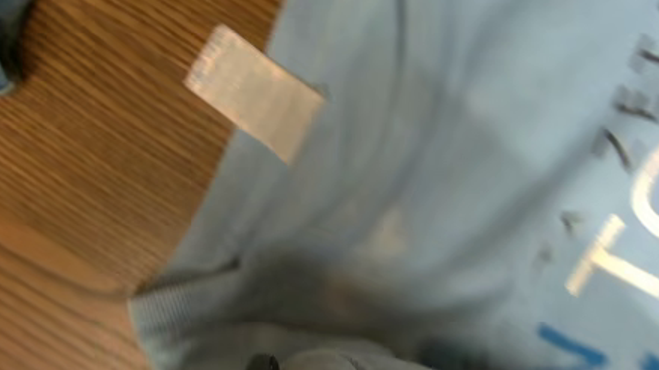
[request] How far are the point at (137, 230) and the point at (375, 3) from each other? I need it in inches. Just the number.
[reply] 4.9
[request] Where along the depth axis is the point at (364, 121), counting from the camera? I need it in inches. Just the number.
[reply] 7.1
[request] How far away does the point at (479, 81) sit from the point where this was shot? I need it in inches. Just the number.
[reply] 7.0
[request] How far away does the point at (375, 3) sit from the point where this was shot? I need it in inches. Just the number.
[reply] 6.8
